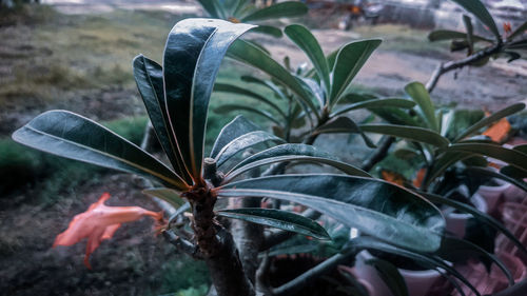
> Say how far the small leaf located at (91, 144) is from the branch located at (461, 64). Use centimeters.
35.9 centimeters
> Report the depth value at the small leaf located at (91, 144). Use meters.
0.190 meters
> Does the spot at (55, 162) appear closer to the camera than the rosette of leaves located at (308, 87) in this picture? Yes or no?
no
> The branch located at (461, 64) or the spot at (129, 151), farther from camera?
the branch located at (461, 64)
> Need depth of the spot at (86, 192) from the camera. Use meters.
0.426 meters
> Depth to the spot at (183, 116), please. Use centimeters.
19.9 centimeters
